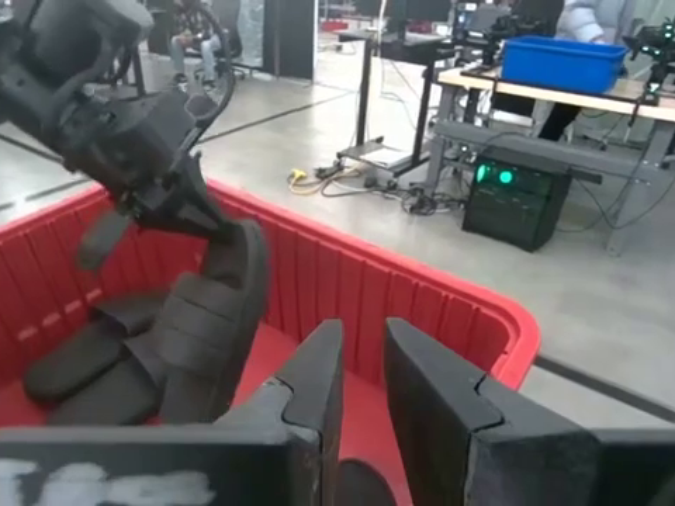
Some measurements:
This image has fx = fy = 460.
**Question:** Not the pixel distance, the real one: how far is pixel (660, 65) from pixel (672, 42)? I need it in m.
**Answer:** ~0.12m

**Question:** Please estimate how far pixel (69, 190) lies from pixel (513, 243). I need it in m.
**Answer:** roughly 3.01m

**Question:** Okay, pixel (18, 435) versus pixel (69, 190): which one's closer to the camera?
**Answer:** The nearer one is pixel (18, 435).

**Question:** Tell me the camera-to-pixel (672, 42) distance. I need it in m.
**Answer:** Around 2.60m.

